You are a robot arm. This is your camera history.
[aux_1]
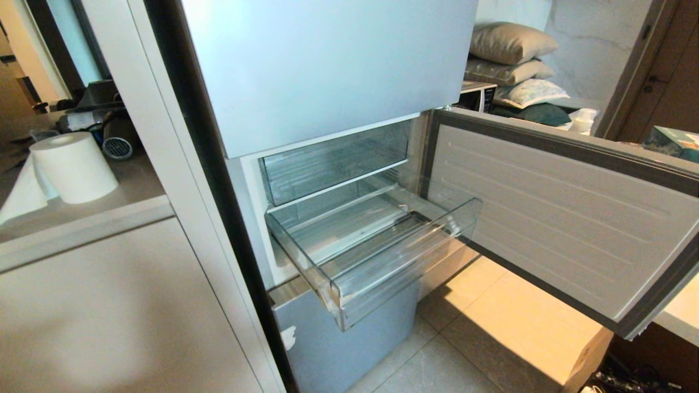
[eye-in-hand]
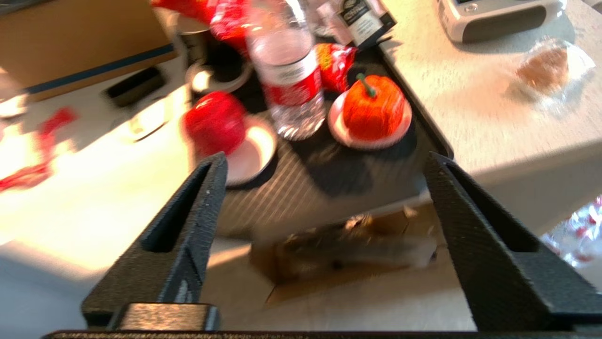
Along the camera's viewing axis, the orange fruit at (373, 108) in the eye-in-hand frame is 13.7 inches out.
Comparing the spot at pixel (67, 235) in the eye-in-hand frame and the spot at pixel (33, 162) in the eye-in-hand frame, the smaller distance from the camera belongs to the spot at pixel (67, 235) in the eye-in-hand frame.
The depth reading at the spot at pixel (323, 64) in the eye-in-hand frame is 16.6 inches.
